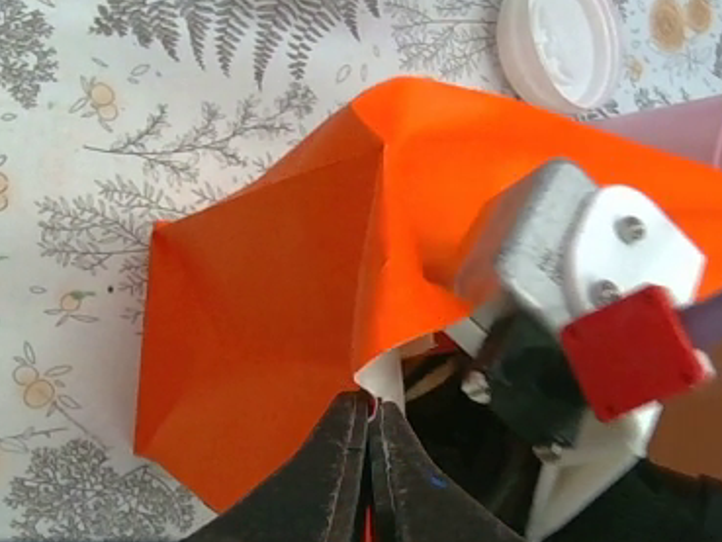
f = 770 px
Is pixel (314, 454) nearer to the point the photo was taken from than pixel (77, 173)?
Yep
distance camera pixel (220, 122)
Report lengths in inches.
Pixel (220, 122) appears at a camera distance of 14.9 inches.
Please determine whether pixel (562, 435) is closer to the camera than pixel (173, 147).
Yep
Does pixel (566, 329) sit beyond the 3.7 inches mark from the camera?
Yep
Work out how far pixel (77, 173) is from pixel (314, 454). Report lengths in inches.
Measured point to point, pixel (77, 173) and pixel (314, 454) are 10.7 inches apart.
